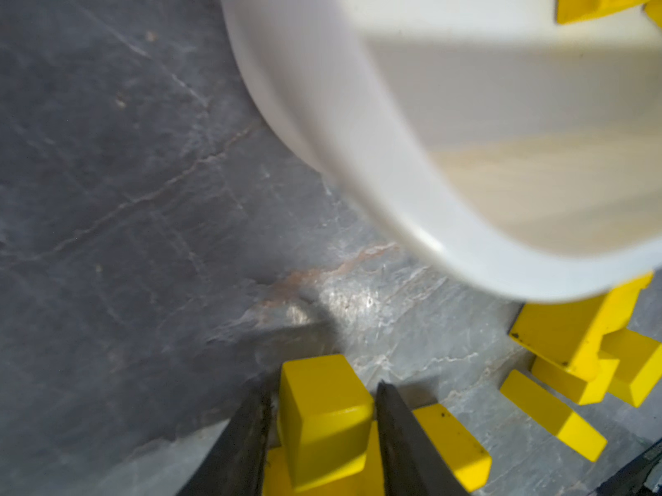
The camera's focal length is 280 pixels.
Question: Which is more close to camera, point 227,392 or point 5,172?
Answer: point 5,172

Question: Which is more close to camera, point 593,331 or point 368,407?
Answer: point 368,407

Question: Find the depth of point 1,425. [cm]
Answer: 7.0 cm

Question: Compute the depth of point 281,358 in camera coordinates. [cm]
Answer: 10.1 cm

Question: Now find how far point 227,392 is from point 5,172. [cm]
Answer: 8.1 cm

Question: How far is point 94,387 from me, looking through this camera in cm?
Answer: 7.7 cm

